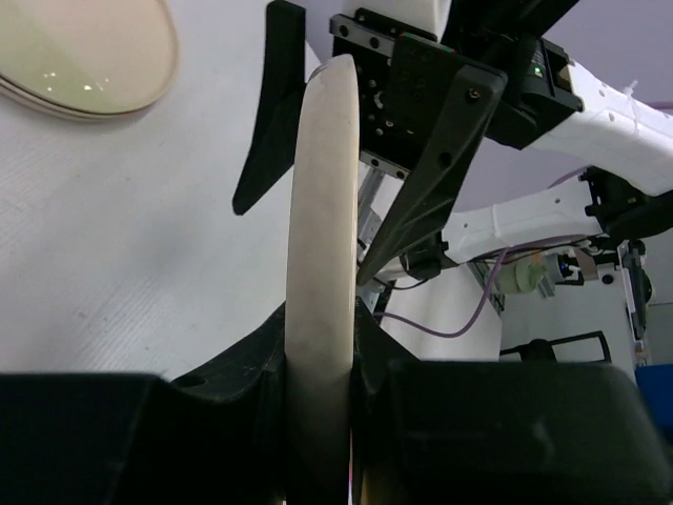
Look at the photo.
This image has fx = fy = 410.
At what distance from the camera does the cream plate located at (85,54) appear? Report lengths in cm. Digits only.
38.2

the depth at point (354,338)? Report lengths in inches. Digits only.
3.9

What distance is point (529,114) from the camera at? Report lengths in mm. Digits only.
294

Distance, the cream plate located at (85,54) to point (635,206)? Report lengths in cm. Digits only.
58.1

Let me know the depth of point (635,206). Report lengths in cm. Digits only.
44.3

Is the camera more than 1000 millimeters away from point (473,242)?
No.

